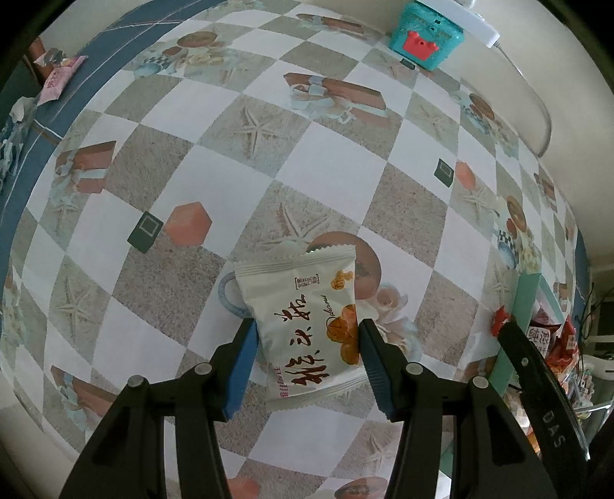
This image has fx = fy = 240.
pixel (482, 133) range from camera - 0.203 m.
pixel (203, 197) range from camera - 0.138 m.
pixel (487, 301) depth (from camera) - 0.170 m.
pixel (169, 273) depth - 0.129 m.
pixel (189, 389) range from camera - 0.064 m.
